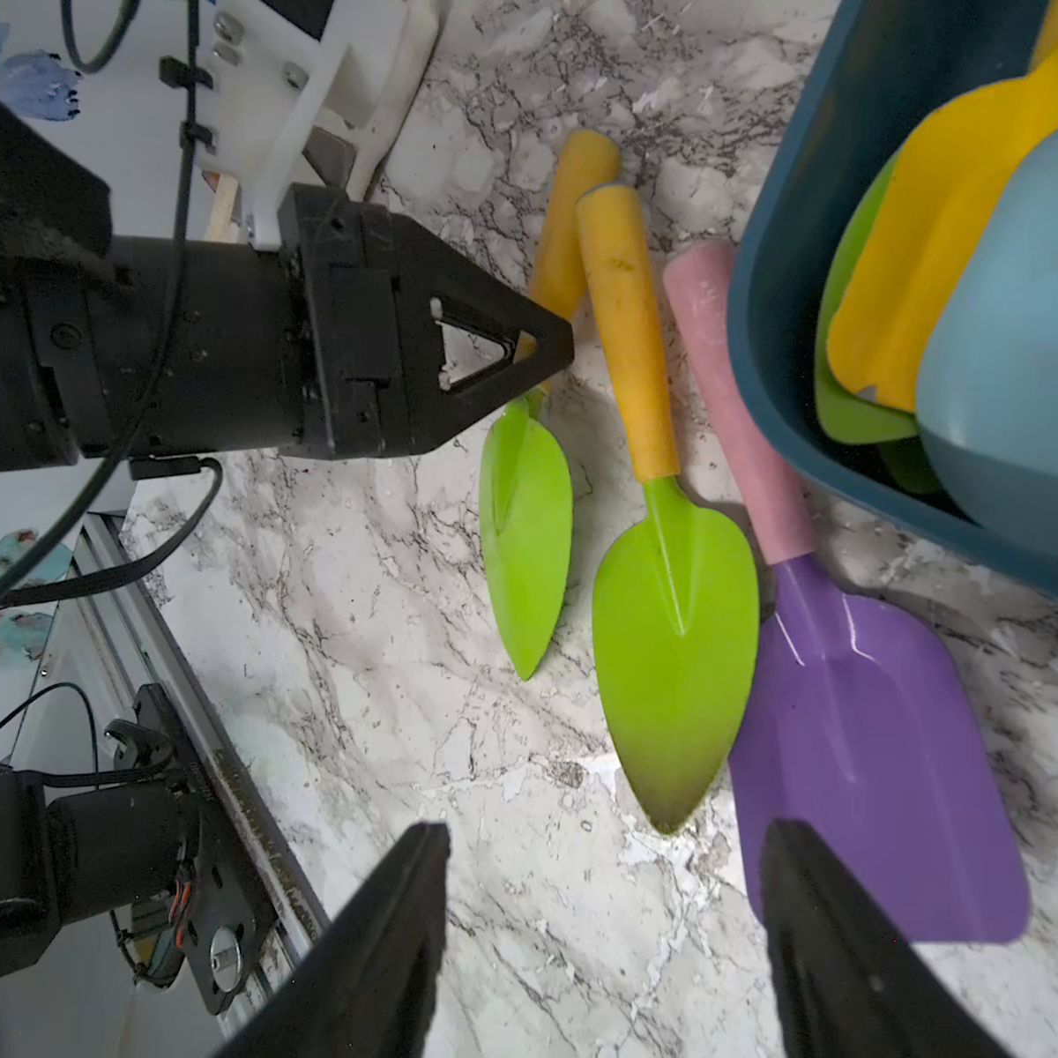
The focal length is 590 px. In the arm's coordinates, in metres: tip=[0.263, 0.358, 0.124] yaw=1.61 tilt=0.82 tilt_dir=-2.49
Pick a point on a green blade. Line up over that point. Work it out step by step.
Green blade: pixel (852, 402)
Going straight down, the gripper lands at: (775, 756)
Gap right in the image ≈ 0.034 m
Gap up in the image ≈ 0.092 m
Image right, in the arm's axes = (cos(yaw), sin(yaw)) = (cos(1.61), sin(1.61)) = (-0.039, 0.999)
Image up, in the arm's axes = (-sin(yaw), cos(yaw)) = (-0.999, -0.039)
Move = gap right × image right + gap up × image up = 0.034 × (-0.039, 0.999) + 0.092 × (-0.999, -0.039) = (-0.093, 0.030) m
Goal = tip + move = (0.263, 0.358) + (-0.093, 0.030) = (0.170, 0.388) m
Distance to move = √((-0.093)² + 0.030²) = 0.098 m
Lined up already (within 0.02 m)? 0.098 ≥ 0.02, so no
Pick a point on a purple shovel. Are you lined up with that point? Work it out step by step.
Purple shovel: pixel (866, 750)
Going straight down, the gripper lands at: (775, 756)
Gap right in the image ≈ 0.026 m
Gap up in the image ≈ 0.004 m
Image right, in the arm's axes = (cos(yaw), sin(yaw)) = (cos(1.61), sin(1.61)) = (-0.039, 0.999)
Image up, in the arm's axes = (-sin(yaw), cos(yaw)) = (-0.999, -0.039)
Move = gap right × image right + gap up × image up = 0.026 × (-0.039, 0.999) + 0.004 × (-0.999, -0.039) = (-0.005, 0.026) m
Goal = tip + move = (0.263, 0.358) + (-0.005, 0.026) = (0.258, 0.384) m
Distance to move = √((-0.005)² + 0.026²) = 0.026 m
Lined up (within 0.02 m)? 0.026 ≥ 0.02, so no
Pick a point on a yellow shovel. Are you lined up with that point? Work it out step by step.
Yellow shovel: pixel (930, 228)
Going straight down, the gripper lands at: (775, 756)
Gap right in the image ≈ 0.055 m
Gap up in the image ≈ 0.133 m
Image right, in the arm's axes = (cos(yaw), sin(yaw)) = (cos(1.61), sin(1.61)) = (-0.039, 0.999)
Image up, in the arm's axes = (-sin(yaw), cos(yaw)) = (-0.999, -0.039)
Move = gap right × image right + gap up × image up = 0.055 × (-0.039, 0.999) + 0.133 × (-0.999, -0.039) = (-0.135, 0.050) m
Goal = tip + move = (0.263, 0.358) + (-0.135, 0.050) = (0.128, 0.408) m
Distance to move = √((-0.135)² + 0.050²) = 0.144 m
Lined up (within 0.02 m)? 0.144 ≥ 0.02, so no
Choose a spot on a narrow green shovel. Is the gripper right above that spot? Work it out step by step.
Narrow green shovel: pixel (526, 523)
Going straight down, the gripper lands at: (775, 756)
Gap right in the image ≈ -0.091 m
Gap up in the image ≈ 0.077 m
Image right, in the arm's axes = (cos(yaw), sin(yaw)) = (cos(1.61), sin(1.61)) = (-0.039, 0.999)
Image up, in the arm's axes = (-sin(yaw), cos(yaw)) = (-0.999, -0.039)
Move = gap right × image right + gap up × image up = -0.091 × (-0.039, 0.999) + 0.077 × (-0.999, -0.039) = (-0.073, -0.094) m
Goal = tip + move = (0.263, 0.358) + (-0.073, -0.094) = (0.190, 0.264) m
Distance to move = √((-0.073)² + (-0.094)²) = 0.119 m
Lined up (within 0.02 m)? 0.119 ≥ 0.02, so no
